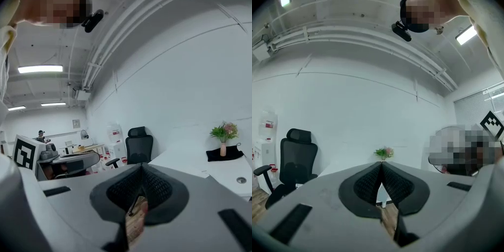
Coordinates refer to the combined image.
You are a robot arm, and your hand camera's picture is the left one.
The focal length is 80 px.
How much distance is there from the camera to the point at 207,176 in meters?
0.30

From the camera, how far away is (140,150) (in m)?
1.20

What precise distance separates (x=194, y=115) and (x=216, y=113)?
0.23 metres

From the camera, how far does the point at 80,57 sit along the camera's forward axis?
6.432 ft

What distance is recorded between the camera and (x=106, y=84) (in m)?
2.27

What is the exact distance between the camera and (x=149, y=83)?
1.07m

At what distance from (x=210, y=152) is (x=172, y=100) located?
28.44 inches

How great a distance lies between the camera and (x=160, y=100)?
976 mm

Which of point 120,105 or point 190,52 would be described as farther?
point 120,105

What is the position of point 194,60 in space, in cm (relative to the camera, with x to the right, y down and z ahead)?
(70.2, -72.1, 52.4)

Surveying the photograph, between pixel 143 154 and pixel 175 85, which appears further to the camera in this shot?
pixel 143 154

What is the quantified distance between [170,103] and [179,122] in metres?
0.27

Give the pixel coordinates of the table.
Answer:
(224, 169)

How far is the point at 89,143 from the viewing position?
2.60m

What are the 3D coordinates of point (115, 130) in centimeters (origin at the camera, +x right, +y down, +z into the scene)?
(-23.7, 10.6, 180.2)

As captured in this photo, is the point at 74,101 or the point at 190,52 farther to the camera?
the point at 74,101

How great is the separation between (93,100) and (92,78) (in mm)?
1435

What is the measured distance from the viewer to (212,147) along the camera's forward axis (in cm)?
52.3
